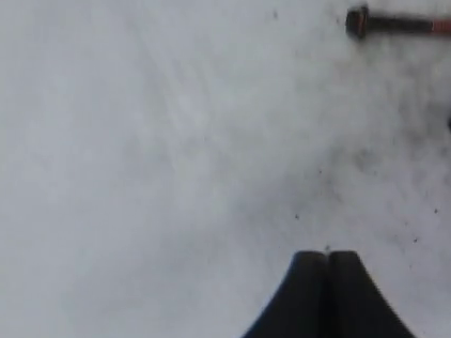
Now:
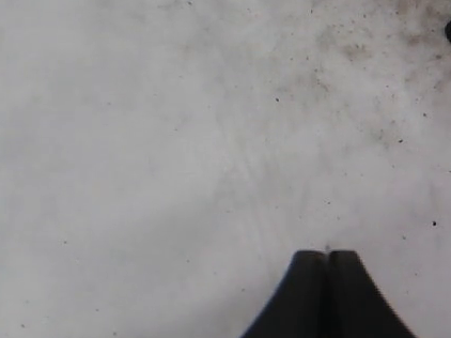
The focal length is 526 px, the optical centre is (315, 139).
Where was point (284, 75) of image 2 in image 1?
[304, 192]
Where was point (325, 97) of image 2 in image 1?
[343, 208]
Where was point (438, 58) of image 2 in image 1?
[444, 151]
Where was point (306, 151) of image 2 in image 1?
hidden
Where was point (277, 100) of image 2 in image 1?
[300, 217]
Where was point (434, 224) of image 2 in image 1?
out of view
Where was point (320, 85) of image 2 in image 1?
[336, 197]
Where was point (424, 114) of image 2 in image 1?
[436, 211]
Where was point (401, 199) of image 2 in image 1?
[421, 297]
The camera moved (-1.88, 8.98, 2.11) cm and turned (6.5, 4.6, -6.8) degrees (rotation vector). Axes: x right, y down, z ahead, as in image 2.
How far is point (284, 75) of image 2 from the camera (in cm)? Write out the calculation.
Match in image 1: (304, 192)
Lens distortion: small
With the camera's turn undone = (304, 192) rotated by (-6.5, -4.6, 6.8) degrees = (251, 249)
Disparity in y = 249 - 75 = 174 px
Pixels from centre = 249 - 139 = 110 px
Depth = (focal length × move down - pixels from centre × move ahead) / disparity = (526 × 8.98 - 110 × 2.11) / 174 = (4723.48 - 232.1) / 174 = 4491.38 / 174 = 25.8 cm
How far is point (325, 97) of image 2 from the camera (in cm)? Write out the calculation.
Match in image 1: (343, 208)
Lens distortion: small
With the camera's turn undone = (343, 208) rotated by (-6.5, -4.6, 6.8) degrees = (289, 270)
Disparity in y = 270 - 97 = 173 px
Pixels from centre = 270 - 139 = 131 px
Depth = (focal length × move down - pixels from centre × move ahead) / disparity = (526 × 8.98 - 131 × 2.11) / 173 = (4723.48 - 276.41) / 173 = 4447.07 / 173 = 25.7 cm
